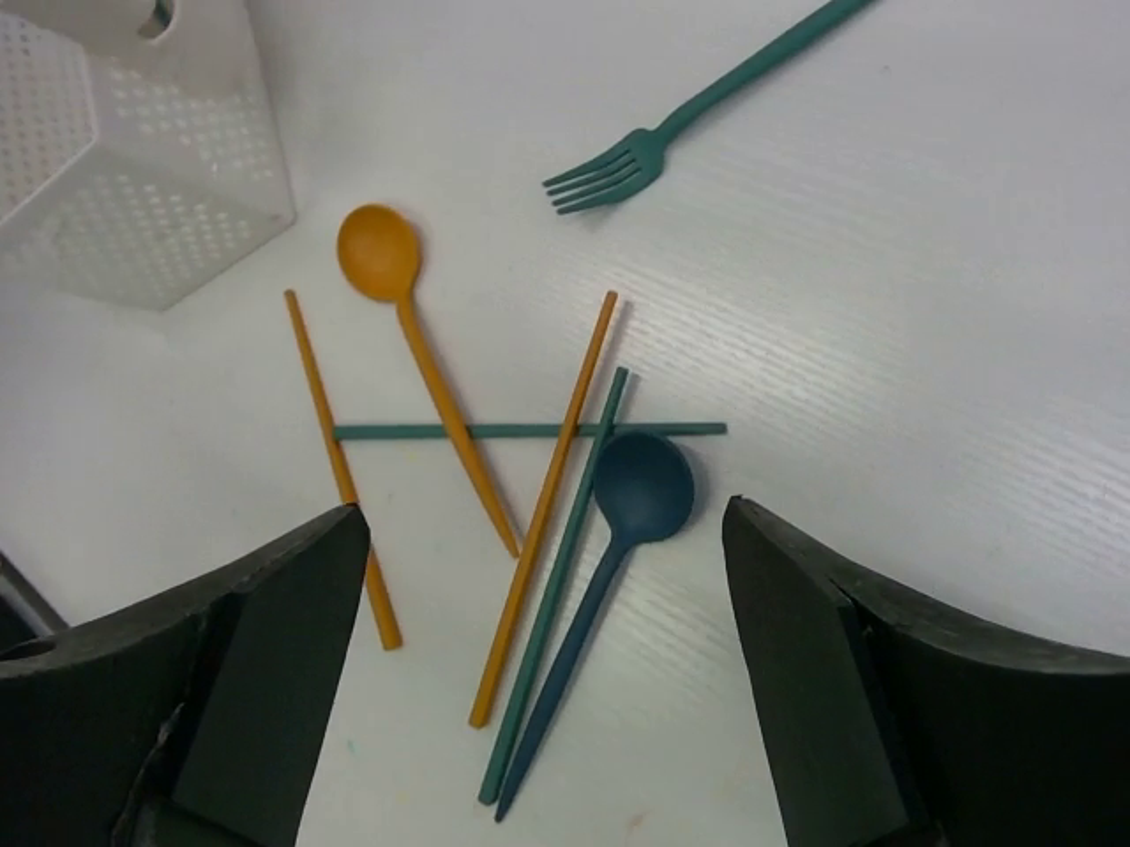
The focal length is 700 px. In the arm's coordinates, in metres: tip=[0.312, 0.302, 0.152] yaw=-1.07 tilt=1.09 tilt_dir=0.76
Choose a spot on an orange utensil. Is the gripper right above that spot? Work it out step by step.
Orange utensil: pixel (519, 586)
Going straight down, the gripper lands at: (701, 525)
Gap right in the picture ≈ -0.074 m
Gap up in the picture ≈ -0.023 m
Picture right, in the arm's axes = (cos(yaw), sin(yaw)) = (cos(-1.07), sin(-1.07)) = (0.480, -0.877)
Picture up, in the arm's axes = (-sin(yaw), cos(yaw)) = (0.877, 0.480)
Move = gap right · picture right + gap up · picture up = -0.074 · (0.480, -0.877) + (-0.023) · (0.877, 0.480) = (-0.056, 0.054) m
Target = tip + move = (0.312, 0.302) + (-0.056, 0.054) = (0.256, 0.356) m
Distance to move = √((-0.056)² + 0.054²) = 0.078 m
Lined up (within 0.02 m)? 0.078 ≥ 0.02, so no
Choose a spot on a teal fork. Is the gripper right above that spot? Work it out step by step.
Teal fork: pixel (629, 166)
Going straight down, the gripper lands at: (701, 525)
Gap right in the picture ≈ -0.021 m
Gap up in the picture ≈ 0.141 m
Picture right, in the arm's axes = (cos(yaw), sin(yaw)) = (cos(-1.07), sin(-1.07)) = (0.480, -0.877)
Picture up, in the arm's axes = (-sin(yaw), cos(yaw)) = (0.877, 0.480)
Move = gap right · picture right + gap up · picture up = -0.021 · (0.480, -0.877) + 0.141 · (0.877, 0.480) = (0.114, 0.086) m
Target = tip + move = (0.312, 0.302) + (0.114, 0.086) = (0.426, 0.388) m
Distance to move = √(0.114² + 0.086²) = 0.143 m
Lined up (within 0.02 m)? 0.143 ≥ 0.02, so no
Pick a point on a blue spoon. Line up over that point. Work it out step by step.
Blue spoon: pixel (641, 480)
Going straight down, the gripper lands at: (701, 525)
Gap right in the picture ≈ -0.020 m
Gap up in the picture ≈ 0.016 m
Picture right, in the arm's axes = (cos(yaw), sin(yaw)) = (cos(-1.07), sin(-1.07)) = (0.480, -0.877)
Picture up, in the arm's axes = (-sin(yaw), cos(yaw)) = (0.877, 0.480)
Move = gap right · picture right + gap up · picture up = -0.020 · (0.480, -0.877) + 0.016 · (0.877, 0.480) = (0.004, 0.025) m
Target = tip + move = (0.312, 0.302) + (0.004, 0.025) = (0.316, 0.327) m
Distance to move = √(0.004² + 0.025²) = 0.025 m
Lined up to begin with (within 0.02 m)? 0.025 ≥ 0.02, so no
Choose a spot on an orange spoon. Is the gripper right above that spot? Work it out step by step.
Orange spoon: pixel (378, 247)
Going straight down, the gripper lands at: (701, 525)
Gap right in the picture ≈ -0.139 m
Gap up in the picture ≈ 0.127 m
Picture right, in the arm's axes = (cos(yaw), sin(yaw)) = (cos(-1.07), sin(-1.07)) = (0.480, -0.877)
Picture up, in the arm's axes = (-sin(yaw), cos(yaw)) = (0.877, 0.480)
Move = gap right · picture right + gap up · picture up = -0.139 · (0.480, -0.877) + 0.127 · (0.877, 0.480) = (0.045, 0.183) m
Target = tip + move = (0.312, 0.302) + (0.045, 0.183) = (0.357, 0.485) m
Distance to move = √(0.045² + 0.183²) = 0.188 m
Lined up (within 0.02 m)? 0.188 ≥ 0.02, so no
